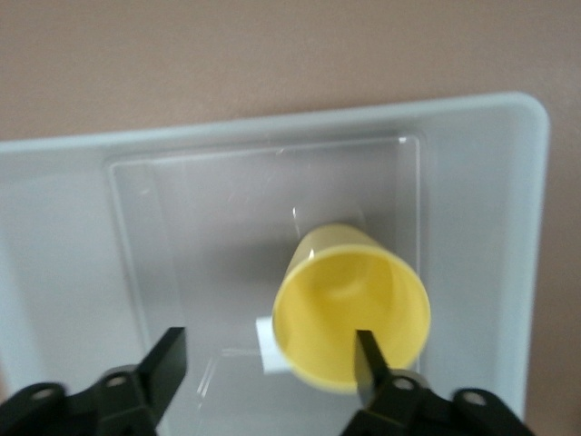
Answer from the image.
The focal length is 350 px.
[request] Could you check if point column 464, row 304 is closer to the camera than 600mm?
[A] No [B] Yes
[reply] [B]
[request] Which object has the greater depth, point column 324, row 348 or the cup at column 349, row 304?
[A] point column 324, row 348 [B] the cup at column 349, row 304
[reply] [B]
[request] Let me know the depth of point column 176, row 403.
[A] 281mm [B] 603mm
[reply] [A]
